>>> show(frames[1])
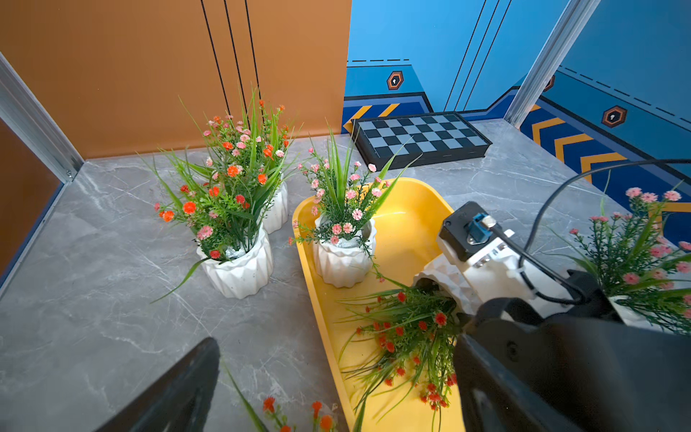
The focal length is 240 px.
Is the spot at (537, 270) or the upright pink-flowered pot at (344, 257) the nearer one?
spot at (537, 270)
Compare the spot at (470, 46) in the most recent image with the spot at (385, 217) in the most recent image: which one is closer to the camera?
spot at (385, 217) in the most recent image
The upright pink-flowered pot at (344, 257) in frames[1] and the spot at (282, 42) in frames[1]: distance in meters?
0.434
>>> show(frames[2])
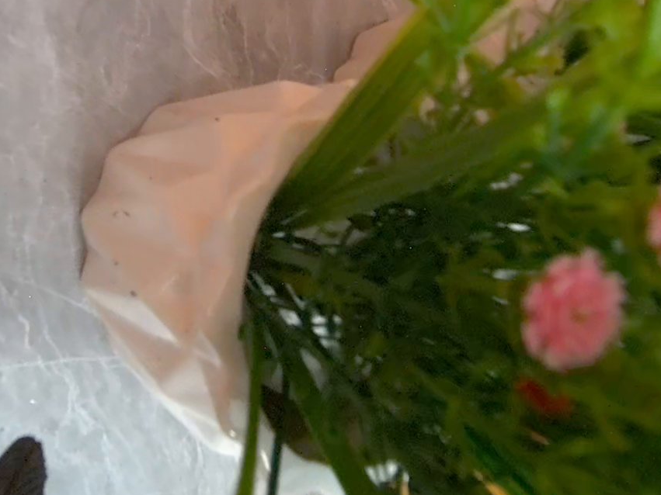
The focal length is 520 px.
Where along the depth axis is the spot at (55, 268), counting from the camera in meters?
0.142
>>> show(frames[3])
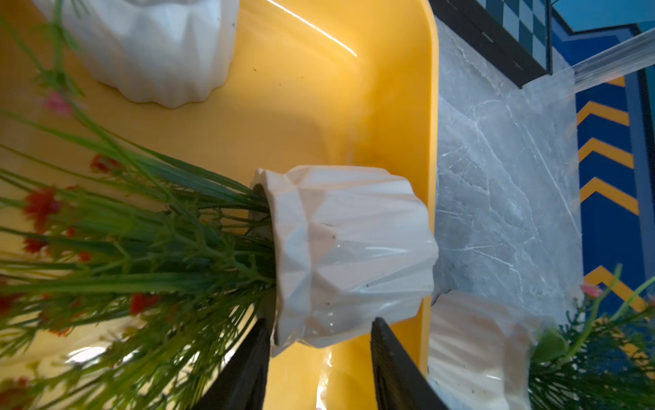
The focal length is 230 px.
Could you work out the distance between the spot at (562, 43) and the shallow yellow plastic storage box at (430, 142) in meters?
0.607
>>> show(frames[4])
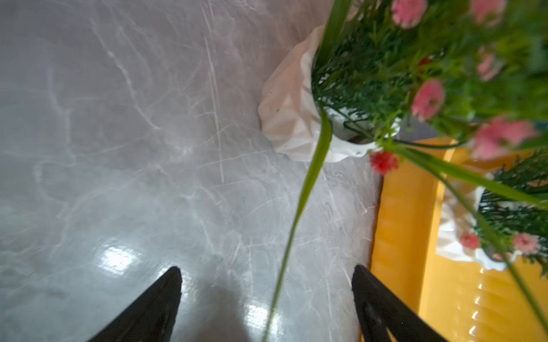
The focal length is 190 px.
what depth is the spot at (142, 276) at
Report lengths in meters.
0.155
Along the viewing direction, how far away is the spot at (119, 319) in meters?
0.063
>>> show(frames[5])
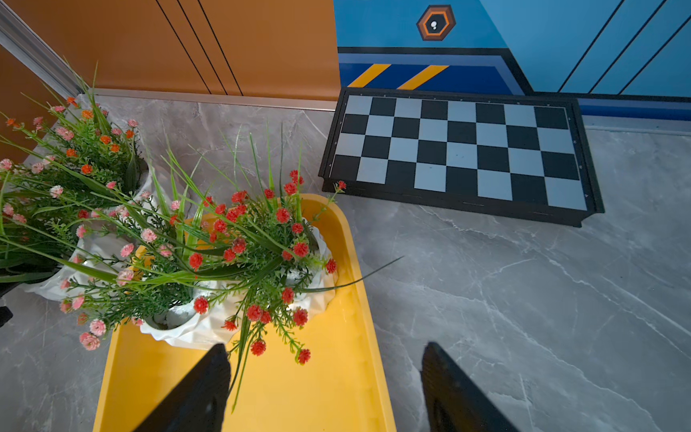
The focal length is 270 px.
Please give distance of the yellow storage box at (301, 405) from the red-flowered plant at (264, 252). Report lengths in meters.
0.173
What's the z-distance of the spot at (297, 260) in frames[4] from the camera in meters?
0.199
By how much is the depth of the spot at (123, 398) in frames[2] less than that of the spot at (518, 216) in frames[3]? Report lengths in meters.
0.162
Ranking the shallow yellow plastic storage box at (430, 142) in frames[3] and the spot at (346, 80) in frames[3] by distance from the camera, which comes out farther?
spot at (346, 80) in frames[3]
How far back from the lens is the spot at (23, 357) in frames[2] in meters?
0.140
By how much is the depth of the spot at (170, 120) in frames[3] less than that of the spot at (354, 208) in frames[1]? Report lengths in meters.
0.142
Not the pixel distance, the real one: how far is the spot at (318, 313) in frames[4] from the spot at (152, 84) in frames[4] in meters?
0.263
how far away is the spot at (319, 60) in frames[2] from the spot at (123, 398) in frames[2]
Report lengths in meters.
0.132
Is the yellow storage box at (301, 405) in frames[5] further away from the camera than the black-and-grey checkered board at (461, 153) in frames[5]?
no
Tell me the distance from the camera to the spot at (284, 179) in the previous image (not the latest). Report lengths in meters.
0.191
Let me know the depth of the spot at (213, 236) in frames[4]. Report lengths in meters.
0.172
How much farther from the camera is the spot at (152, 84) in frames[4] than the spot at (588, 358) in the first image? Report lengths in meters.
0.082
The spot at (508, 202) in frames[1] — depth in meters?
0.514
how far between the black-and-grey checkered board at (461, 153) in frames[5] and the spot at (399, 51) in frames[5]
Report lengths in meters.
0.169
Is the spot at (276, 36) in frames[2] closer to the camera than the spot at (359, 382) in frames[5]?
yes
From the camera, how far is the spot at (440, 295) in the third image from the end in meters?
0.241
